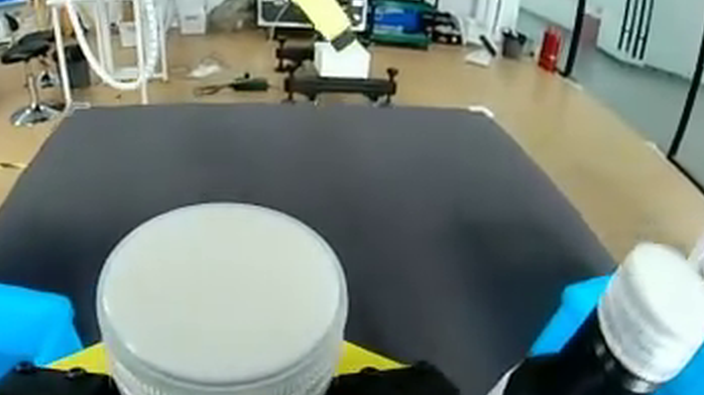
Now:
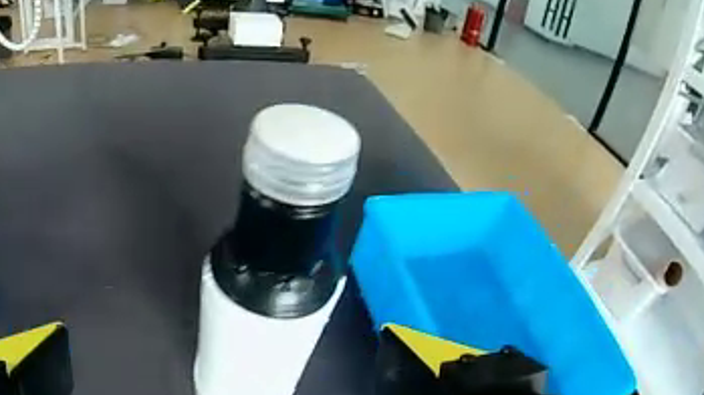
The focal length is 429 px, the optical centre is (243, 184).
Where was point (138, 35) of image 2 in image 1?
[219, 65]
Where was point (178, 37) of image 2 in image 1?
[261, 68]
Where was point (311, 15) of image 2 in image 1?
[392, 43]
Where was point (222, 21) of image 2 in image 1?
[306, 51]
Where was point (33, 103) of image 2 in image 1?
[143, 151]
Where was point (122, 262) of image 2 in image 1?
hidden
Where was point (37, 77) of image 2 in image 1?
[142, 119]
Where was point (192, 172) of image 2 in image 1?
[349, 243]
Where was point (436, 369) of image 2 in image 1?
on the gripper
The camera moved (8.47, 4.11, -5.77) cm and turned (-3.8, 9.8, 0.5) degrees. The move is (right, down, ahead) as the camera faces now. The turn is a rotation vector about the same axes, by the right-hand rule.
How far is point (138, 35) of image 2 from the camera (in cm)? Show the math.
Same point in image 1: (219, 65)
Lens distortion: too large to triangulate
Depth by eye ≈ 293.9 cm
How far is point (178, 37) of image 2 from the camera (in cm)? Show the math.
Same point in image 1: (261, 68)
Lens distortion: too large to triangulate
Depth by eye ≈ 293.0 cm
